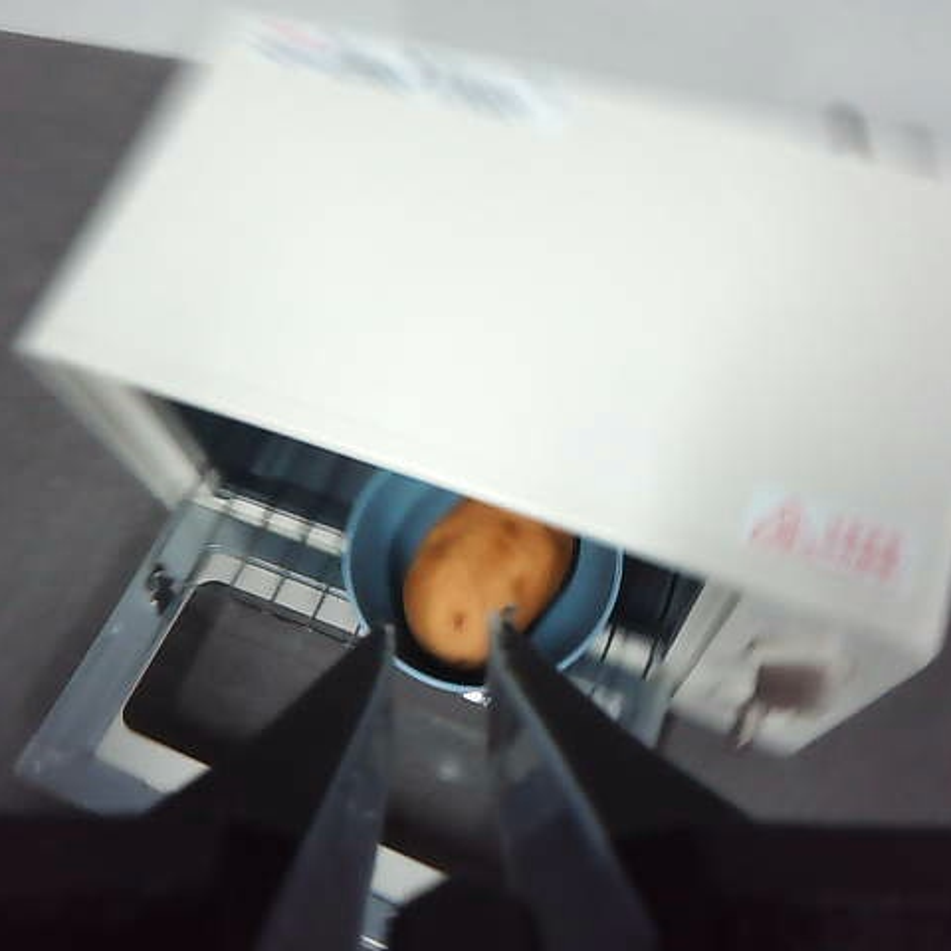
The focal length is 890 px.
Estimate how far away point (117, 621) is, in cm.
47.9
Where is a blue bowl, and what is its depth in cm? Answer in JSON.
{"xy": [399, 510], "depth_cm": 39.9}
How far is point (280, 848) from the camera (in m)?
0.068
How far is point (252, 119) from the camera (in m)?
0.407
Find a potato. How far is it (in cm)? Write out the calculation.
Location: (486, 559)
Opposite edges: (416, 554), (539, 615)
Apparent size = sqrt((539 - 416)^2 + (615 - 554)^2) = 137 px
Actual size: about 5.8 cm
Distance = focal length * actual size / apparent size = 890 * 5.8 / 137 = 37.7 cm
